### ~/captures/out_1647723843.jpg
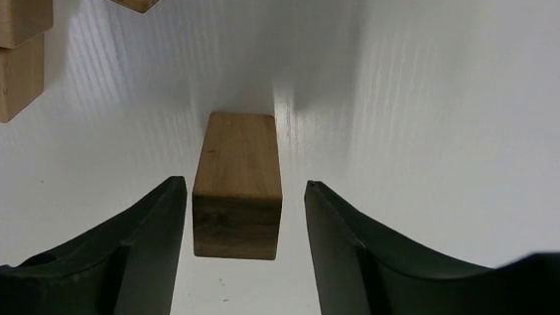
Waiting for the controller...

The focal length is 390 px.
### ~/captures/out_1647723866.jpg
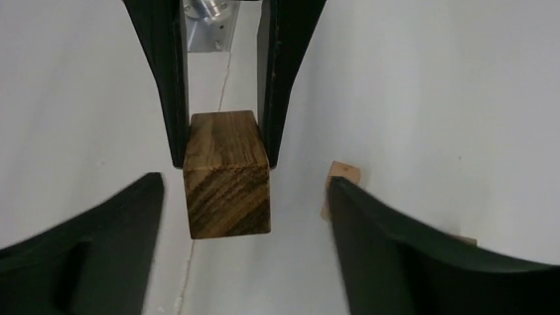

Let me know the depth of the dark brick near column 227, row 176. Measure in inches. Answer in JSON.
{"result_in": 5.3}
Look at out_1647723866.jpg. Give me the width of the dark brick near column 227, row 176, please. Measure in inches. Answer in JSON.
{"result_in": 1.2}
